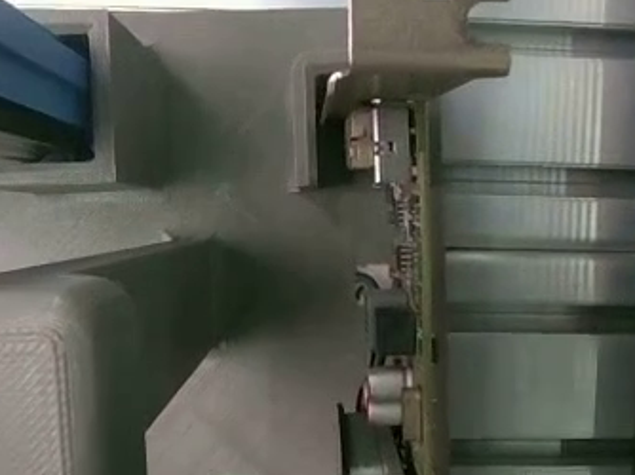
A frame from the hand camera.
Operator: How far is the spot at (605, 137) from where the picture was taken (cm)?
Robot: 21.2 centimetres.
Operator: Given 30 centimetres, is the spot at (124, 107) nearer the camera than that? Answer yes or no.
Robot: Yes.
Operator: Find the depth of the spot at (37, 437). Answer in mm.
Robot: 67 millimetres.
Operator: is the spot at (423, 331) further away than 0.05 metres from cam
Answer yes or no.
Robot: Yes.
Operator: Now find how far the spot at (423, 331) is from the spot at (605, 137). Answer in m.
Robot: 0.115 metres.
